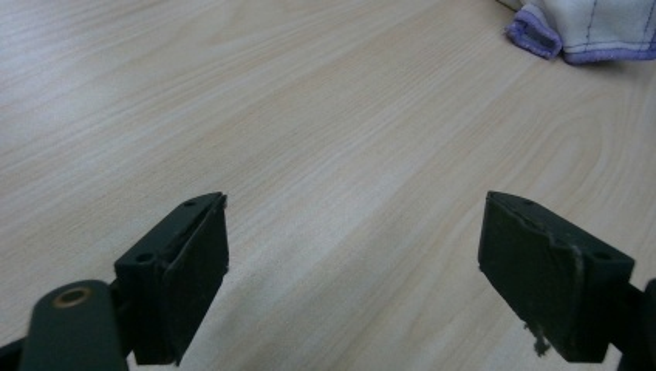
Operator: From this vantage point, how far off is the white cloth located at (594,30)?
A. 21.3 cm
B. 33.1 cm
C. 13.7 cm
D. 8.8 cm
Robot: A. 21.3 cm
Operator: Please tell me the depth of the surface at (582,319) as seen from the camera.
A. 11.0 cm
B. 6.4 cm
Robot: B. 6.4 cm
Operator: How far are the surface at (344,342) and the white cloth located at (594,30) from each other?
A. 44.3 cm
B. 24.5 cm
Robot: B. 24.5 cm
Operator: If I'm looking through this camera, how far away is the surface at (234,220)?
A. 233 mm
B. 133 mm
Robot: B. 133 mm
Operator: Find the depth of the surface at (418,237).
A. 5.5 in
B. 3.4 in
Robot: A. 5.5 in
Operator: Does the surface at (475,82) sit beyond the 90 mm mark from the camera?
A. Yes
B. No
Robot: A. Yes
